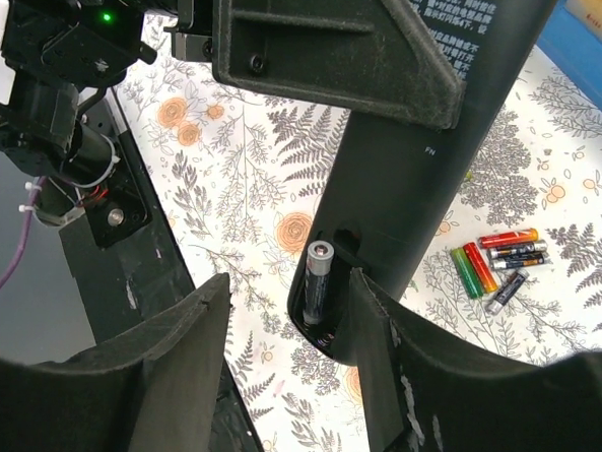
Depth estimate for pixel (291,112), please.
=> 16.6 inches
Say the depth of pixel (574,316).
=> 12.1 inches
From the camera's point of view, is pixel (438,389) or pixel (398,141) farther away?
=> Pixel (398,141)
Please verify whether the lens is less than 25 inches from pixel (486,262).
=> Yes
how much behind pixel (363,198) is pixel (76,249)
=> 11.8 inches
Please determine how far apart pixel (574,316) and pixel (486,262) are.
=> 2.9 inches
